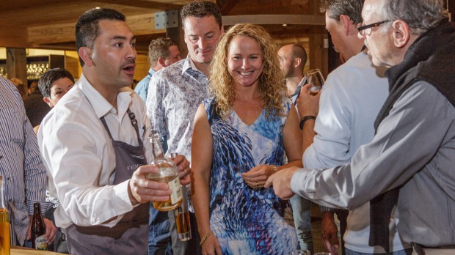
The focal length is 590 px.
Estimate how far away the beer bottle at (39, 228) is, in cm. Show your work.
Edges: (35, 202), (40, 249)
Physical span ≈ 29.7 cm
Span in the image = sqrt((40 - 35)^2 + (249 - 202)^2) = 47 px
Distance from the camera = focal length * physical span / span in the image = 590 * 29.7 / 47 = 372.8 cm
